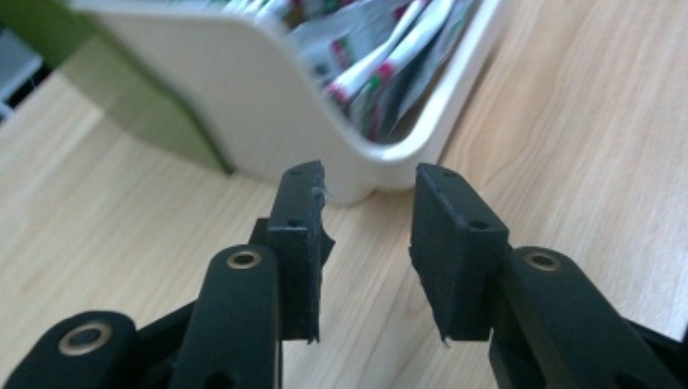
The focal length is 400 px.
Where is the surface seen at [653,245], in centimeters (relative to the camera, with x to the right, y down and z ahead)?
(10.7, 1.8, 14.1)

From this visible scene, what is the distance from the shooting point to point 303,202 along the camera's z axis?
87mm

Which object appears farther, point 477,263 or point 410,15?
point 410,15

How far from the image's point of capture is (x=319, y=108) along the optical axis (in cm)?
11.5

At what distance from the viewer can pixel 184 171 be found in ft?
0.83

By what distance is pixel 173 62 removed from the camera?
0.447ft

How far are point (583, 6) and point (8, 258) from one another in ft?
1.28

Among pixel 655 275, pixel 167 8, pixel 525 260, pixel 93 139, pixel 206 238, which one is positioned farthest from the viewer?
pixel 93 139

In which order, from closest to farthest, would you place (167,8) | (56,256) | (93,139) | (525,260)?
1. (525,260)
2. (167,8)
3. (56,256)
4. (93,139)

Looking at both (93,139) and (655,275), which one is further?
(93,139)

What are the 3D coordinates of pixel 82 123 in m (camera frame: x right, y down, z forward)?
(-0.227, -0.062, 0.340)

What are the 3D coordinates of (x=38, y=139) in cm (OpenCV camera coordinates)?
(-27.8, -5.0, 35.4)

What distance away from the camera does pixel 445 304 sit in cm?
8.1

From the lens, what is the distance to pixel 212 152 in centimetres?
20.6

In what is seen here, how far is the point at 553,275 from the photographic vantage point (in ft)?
0.22

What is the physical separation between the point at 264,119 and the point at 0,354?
22.2 centimetres

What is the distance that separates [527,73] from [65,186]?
320mm

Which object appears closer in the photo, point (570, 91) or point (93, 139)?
point (570, 91)

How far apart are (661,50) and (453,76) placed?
0.11 meters

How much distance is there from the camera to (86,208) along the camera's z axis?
0.27 meters

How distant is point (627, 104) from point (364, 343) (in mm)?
149

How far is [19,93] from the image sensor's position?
1546 millimetres

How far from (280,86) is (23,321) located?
0.769ft
